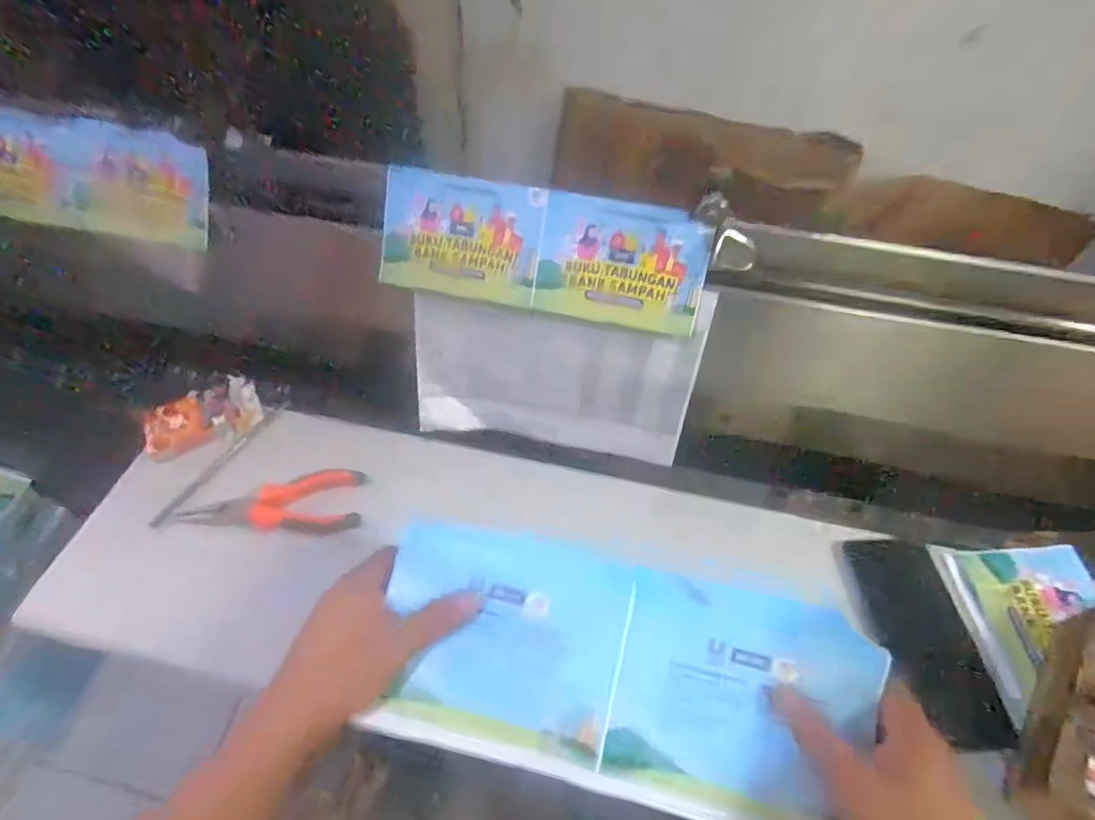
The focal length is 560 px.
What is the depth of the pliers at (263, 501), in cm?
48.9
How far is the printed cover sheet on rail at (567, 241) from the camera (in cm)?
52.4
